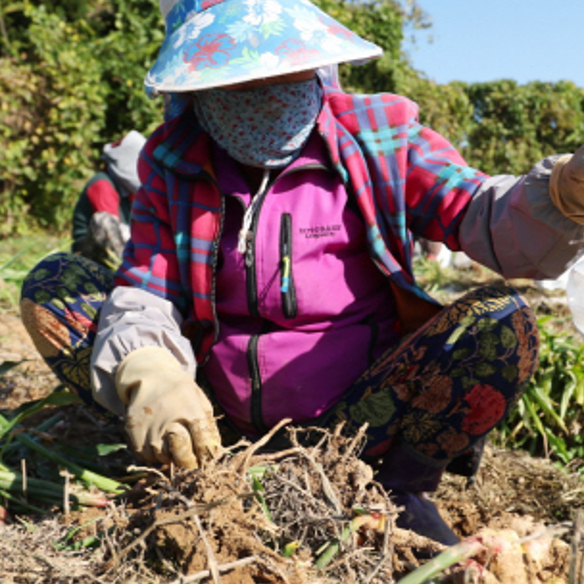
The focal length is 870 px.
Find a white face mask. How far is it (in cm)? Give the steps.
Pixel: (260, 120)
Endpoints: (200, 123), (317, 118)
Apparent size = √((317 - 200)² + (123 - 118)²) = 117 px
Real size ≈ 17.5 cm
Distance = focal length · real size / apparent size = 870 · 17.5 / 117 = 130.1 cm
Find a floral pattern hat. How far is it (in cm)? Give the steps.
Pixel: (241, 14)
Endpoints: (162, 4), (379, 48)
Apparent size = √((379 - 162)² + (48 - 4)²) = 221 px
Real size ≈ 32.2 cm
Distance = focal length · real size / apparent size = 870 · 32.2 / 221 = 126.8 cm
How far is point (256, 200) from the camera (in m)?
1.346
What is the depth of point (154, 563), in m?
0.955
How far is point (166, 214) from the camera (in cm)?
141.7
